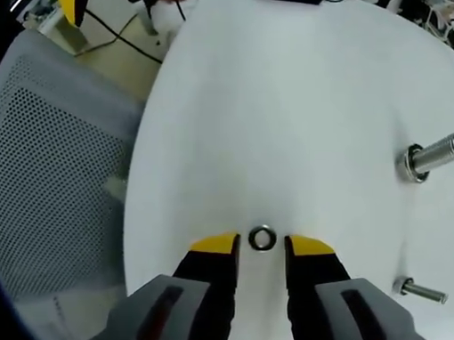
the washer near (x=263, y=238) est. width = 2.0cm
distance between the table near (x=256, y=115) and the washer near (x=263, y=238) = 9.5cm
the washer near (x=263, y=238) observed depth = 12.3cm
